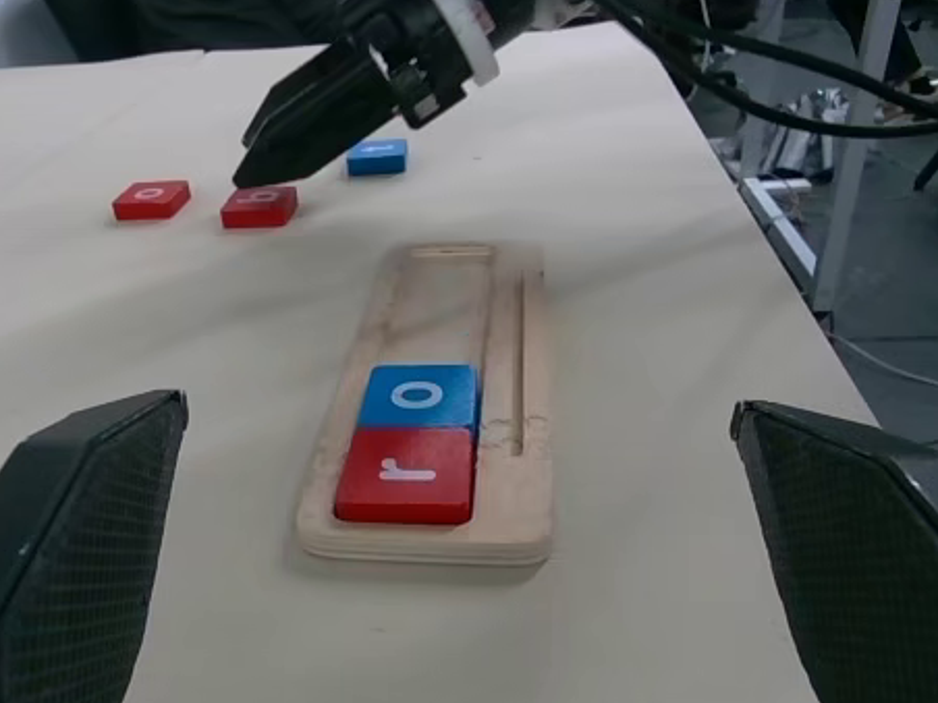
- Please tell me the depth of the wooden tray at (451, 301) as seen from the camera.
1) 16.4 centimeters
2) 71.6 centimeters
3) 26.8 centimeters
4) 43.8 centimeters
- 3)
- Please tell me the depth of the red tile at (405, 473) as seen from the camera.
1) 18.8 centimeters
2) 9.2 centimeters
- 1)
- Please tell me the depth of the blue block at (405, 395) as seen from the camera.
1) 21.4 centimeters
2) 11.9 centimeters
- 1)
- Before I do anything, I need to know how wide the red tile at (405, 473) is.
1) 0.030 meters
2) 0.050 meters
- 1)
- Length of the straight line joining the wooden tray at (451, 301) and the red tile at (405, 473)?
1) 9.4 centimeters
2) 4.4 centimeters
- 1)
